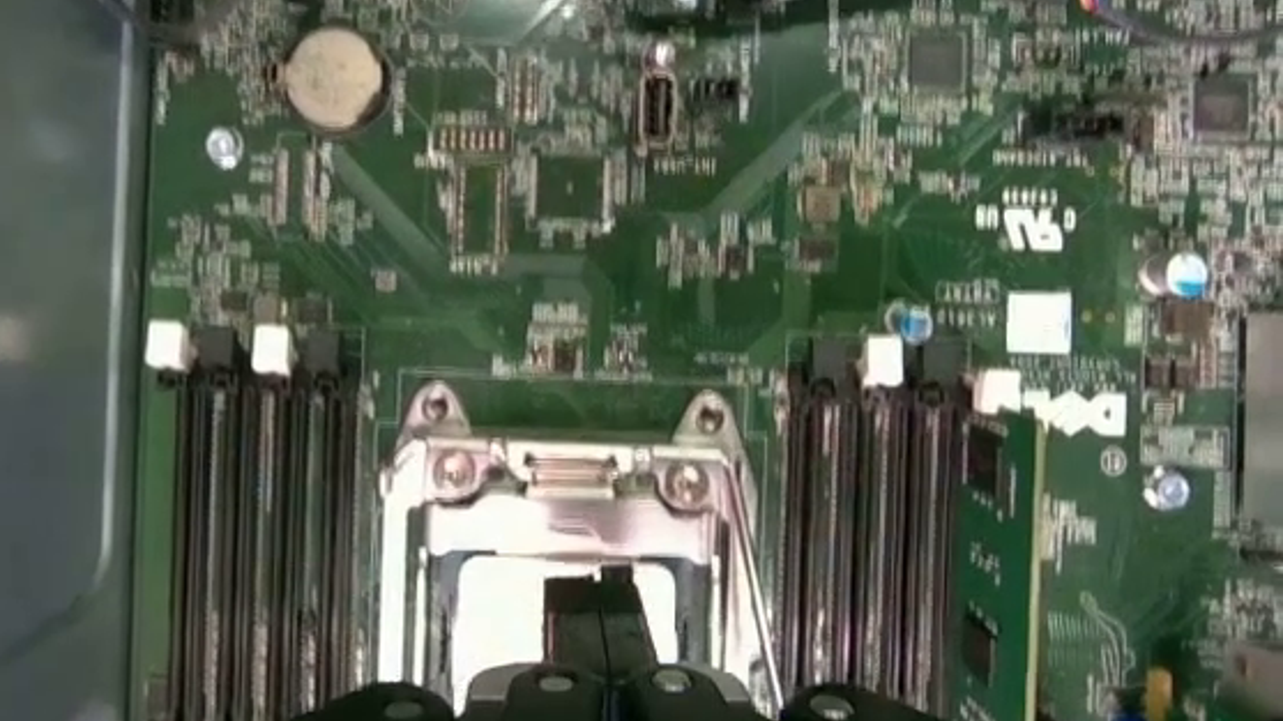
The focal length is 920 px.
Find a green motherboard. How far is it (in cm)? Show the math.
Position in the image: (952, 236)
Edges: (148, 360), (1256, 365)
Apparent size = √((1256 - 148)² + (365 - 360)²) = 1108 px
True size ≈ 21.8 cm
Depth = focal length · true size / apparent size = 920 · 21.8 / 1108 = 18.1 cm
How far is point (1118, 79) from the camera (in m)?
0.184
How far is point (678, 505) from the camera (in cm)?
18.0
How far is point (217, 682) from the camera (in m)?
0.186
